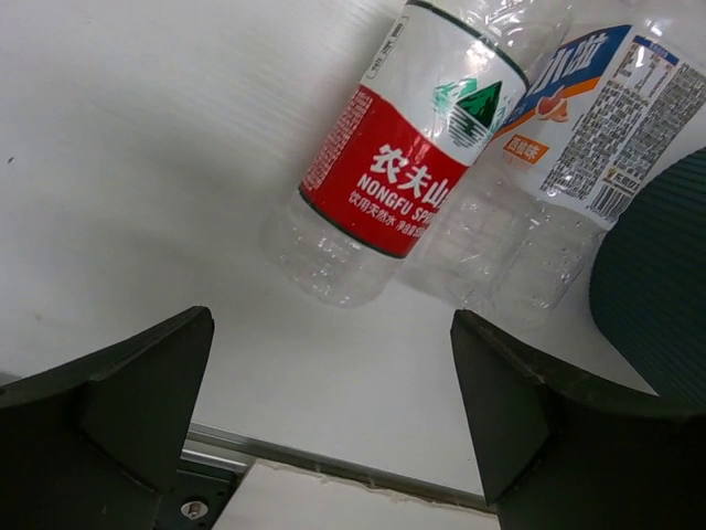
| required lateral move for the labelled bottle at x=455, y=65 | Right. |
| tool tip to the labelled bottle at x=455, y=65 along axis | 75 mm. |
